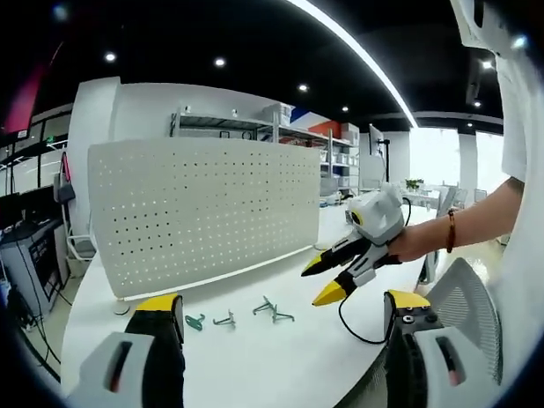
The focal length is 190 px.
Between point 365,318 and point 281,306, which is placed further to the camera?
point 281,306

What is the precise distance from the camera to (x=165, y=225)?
0.375 meters

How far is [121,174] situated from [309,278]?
53.3 cm

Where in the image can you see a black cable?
[347,327]

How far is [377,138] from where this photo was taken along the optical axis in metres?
1.894

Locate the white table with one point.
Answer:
(258, 363)

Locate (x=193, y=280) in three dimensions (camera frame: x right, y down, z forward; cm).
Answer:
(-20.9, 19.9, 42.8)

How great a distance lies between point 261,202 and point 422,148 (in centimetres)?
593.5

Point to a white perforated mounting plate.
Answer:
[196,213]

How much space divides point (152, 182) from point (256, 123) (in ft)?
8.669

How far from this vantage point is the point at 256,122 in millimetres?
2638

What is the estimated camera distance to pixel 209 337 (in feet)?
0.869

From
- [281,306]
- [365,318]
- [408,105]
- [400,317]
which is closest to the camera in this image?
[400,317]

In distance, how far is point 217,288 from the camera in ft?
1.409

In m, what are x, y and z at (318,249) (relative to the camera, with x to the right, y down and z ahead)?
(0.173, 0.172, 0.669)

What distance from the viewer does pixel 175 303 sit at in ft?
0.283

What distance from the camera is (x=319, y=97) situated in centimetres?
373.4

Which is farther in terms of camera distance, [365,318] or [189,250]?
[189,250]

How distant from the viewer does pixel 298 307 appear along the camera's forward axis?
0.359 meters

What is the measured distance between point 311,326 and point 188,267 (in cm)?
32.0
